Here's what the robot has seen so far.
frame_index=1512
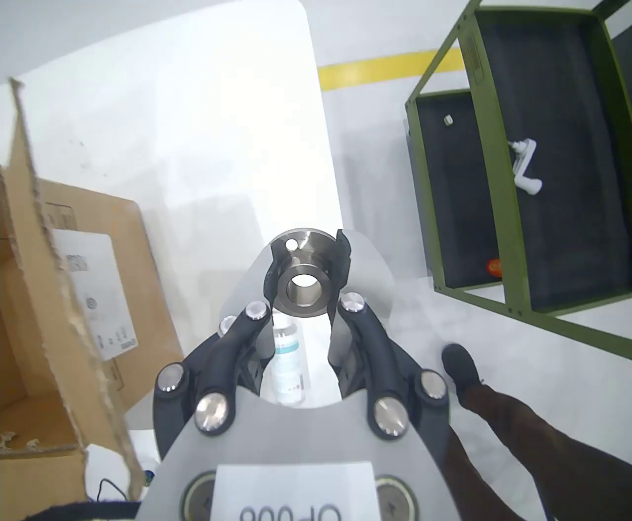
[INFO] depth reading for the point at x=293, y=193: 32cm
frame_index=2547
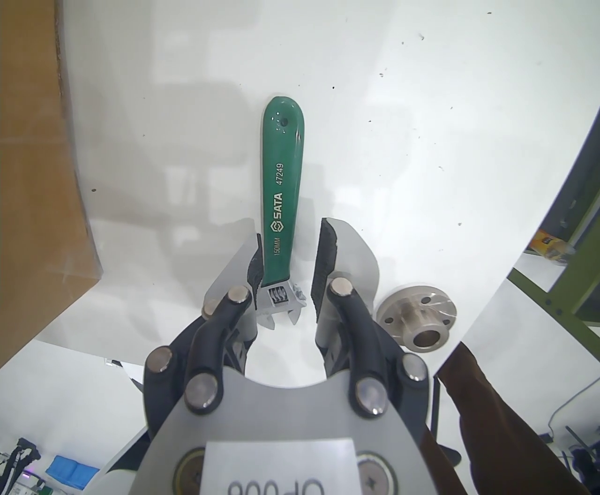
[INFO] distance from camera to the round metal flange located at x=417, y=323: 15cm
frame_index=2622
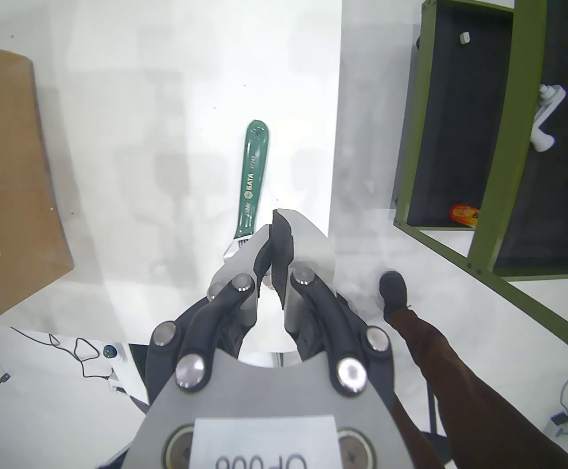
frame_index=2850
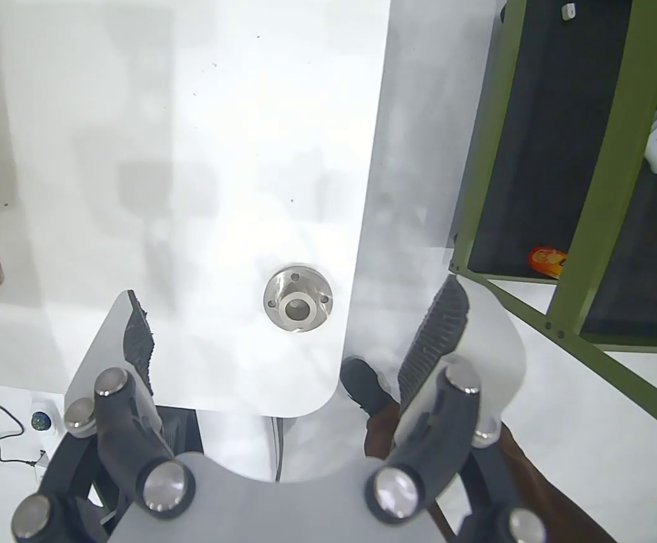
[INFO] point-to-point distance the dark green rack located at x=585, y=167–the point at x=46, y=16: 96cm
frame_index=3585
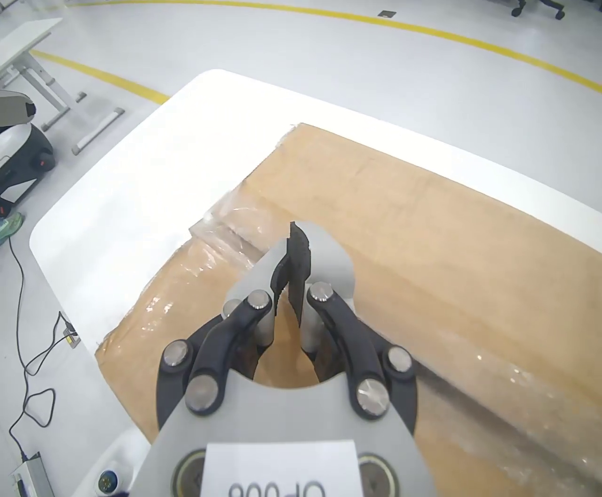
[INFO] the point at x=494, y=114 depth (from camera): 111cm
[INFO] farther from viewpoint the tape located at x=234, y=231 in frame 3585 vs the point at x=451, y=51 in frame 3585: the point at x=451, y=51 in frame 3585
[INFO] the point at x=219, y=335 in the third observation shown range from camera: 7cm
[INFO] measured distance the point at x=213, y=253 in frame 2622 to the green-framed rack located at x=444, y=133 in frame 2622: 76cm
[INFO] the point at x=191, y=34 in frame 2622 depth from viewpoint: 17cm
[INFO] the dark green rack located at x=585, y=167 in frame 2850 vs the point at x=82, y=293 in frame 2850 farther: the dark green rack located at x=585, y=167 in frame 2850
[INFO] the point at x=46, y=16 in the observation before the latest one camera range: 17cm
